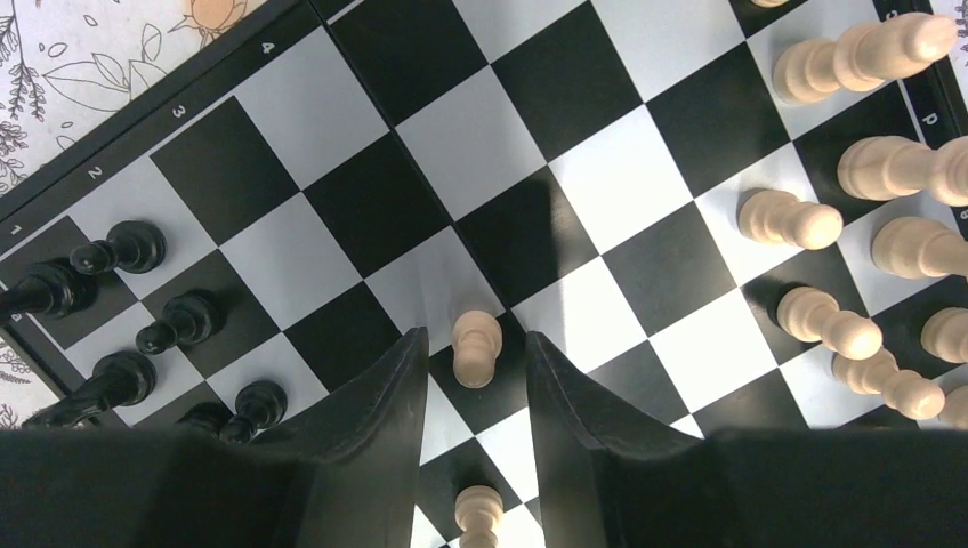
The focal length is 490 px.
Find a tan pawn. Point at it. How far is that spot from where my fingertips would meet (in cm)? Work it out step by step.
Where the fingertips would meet: pixel (479, 341), depth ≈ 14.9 cm
Tan pawn: pixel (781, 219), depth ≈ 12.9 cm
Ahead = object depth - fingertip depth = 12.9 - 14.9 = -2.0 cm
Right of the fingertips ≈ 8.0 cm
Down from the fingertips ≈ -3.4 cm
Distance = sqrt(ahead^2 + right^2 + down^2) = sqrt((-2.0)^2 + 8.0^2 + (-3.4)^2) = 8.9 cm
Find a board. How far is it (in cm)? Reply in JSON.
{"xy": [392, 176], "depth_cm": 14.2}
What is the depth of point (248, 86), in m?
0.136
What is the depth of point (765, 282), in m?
0.151
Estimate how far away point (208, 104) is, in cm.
13.7
